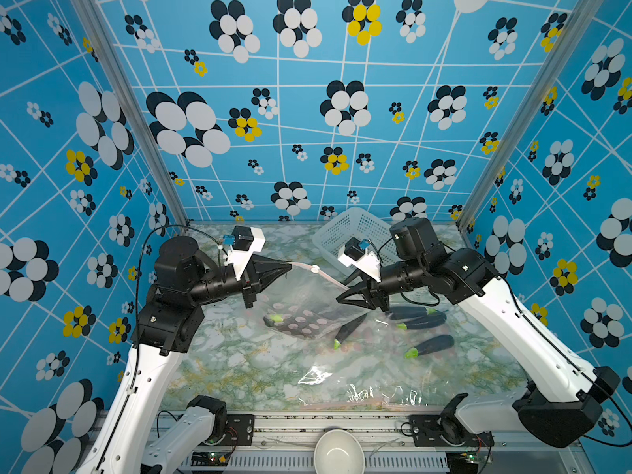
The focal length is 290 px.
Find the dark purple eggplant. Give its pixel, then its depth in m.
(431, 322), 0.910 m
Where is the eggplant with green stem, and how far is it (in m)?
(441, 341), 0.889 m
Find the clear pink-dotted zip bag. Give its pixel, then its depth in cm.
(432, 356), 86.9 cm
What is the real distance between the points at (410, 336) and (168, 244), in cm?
76.6
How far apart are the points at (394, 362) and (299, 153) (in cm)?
75.2
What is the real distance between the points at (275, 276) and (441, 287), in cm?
28.7
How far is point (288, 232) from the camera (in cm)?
120.1
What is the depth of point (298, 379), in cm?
83.8
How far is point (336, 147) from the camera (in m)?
1.016
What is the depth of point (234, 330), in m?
0.932
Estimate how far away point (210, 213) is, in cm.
124.4
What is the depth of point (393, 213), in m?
1.244
